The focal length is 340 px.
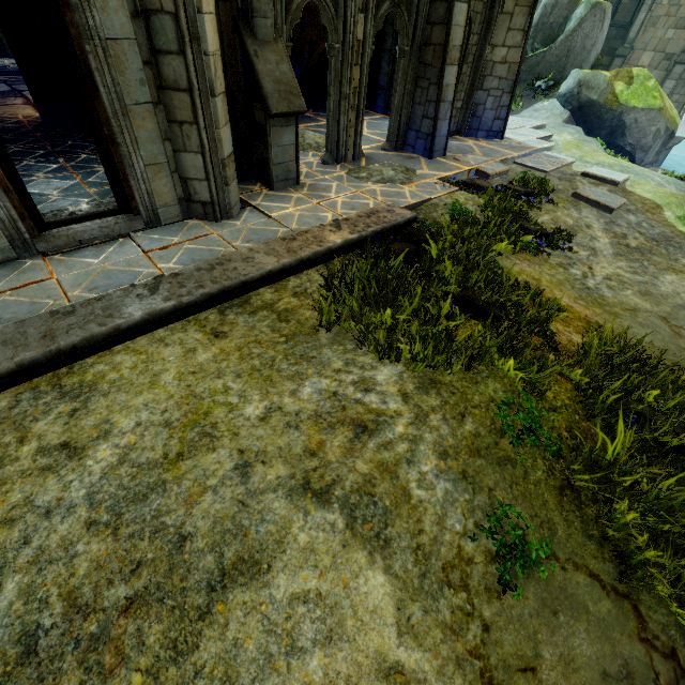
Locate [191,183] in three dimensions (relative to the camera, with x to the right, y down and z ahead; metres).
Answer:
(-2.41, -2.53, 5.44)

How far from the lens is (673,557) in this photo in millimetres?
2439

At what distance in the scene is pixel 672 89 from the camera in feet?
75.1

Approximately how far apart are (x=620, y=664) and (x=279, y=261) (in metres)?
4.86

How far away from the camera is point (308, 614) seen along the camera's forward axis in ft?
6.43

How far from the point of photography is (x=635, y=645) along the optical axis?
2172mm

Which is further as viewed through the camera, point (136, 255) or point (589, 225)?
point (589, 225)

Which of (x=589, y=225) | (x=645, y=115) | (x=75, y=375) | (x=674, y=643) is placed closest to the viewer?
(x=674, y=643)

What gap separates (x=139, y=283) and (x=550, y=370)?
463 centimetres

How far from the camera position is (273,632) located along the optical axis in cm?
193

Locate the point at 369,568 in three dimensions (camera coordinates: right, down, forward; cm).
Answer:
(17, 137, 208)

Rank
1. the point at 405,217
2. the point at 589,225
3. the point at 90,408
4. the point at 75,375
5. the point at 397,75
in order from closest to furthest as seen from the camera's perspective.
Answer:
the point at 90,408, the point at 75,375, the point at 405,217, the point at 589,225, the point at 397,75

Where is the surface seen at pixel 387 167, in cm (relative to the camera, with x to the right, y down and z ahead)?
(109, -418, 817)

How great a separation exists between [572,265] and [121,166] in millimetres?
7602

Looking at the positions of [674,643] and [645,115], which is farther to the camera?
[645,115]

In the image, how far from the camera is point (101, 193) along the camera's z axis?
6.35 metres

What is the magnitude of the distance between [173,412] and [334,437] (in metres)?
1.46

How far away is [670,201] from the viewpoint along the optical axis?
9070 millimetres

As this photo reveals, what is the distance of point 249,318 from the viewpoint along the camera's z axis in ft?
13.8

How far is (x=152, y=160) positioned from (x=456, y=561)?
6.03 meters

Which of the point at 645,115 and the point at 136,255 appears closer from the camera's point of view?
the point at 136,255

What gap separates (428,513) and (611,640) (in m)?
1.33

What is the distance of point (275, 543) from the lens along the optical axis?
2.11m
